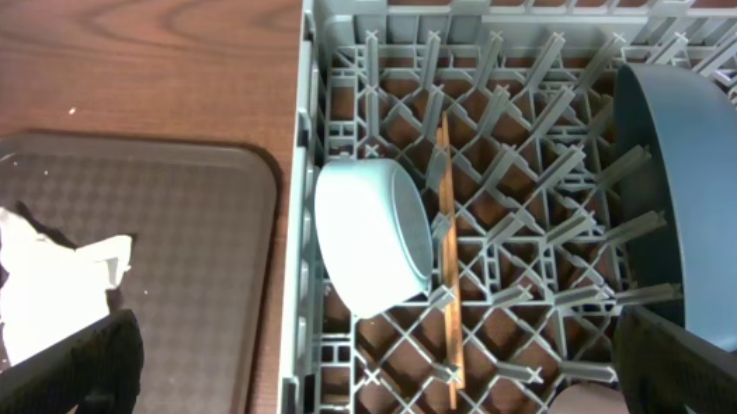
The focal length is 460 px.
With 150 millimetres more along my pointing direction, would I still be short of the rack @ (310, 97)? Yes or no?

yes

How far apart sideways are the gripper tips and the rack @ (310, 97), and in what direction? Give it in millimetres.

Roughly 59 millimetres left.

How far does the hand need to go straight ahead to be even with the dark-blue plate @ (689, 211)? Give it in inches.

That'd be 4.9 inches.

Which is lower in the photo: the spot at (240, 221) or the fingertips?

The fingertips are lower in the photo.

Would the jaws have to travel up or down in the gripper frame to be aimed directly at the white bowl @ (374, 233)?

Go down.

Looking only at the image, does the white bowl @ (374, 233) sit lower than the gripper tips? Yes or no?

No.

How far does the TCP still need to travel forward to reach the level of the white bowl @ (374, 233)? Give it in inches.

Still 7.1 inches.

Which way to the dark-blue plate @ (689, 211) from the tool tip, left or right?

My answer: right.

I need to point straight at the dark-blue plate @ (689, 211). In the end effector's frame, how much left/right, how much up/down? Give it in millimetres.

It's 150 millimetres right and 35 millimetres down.

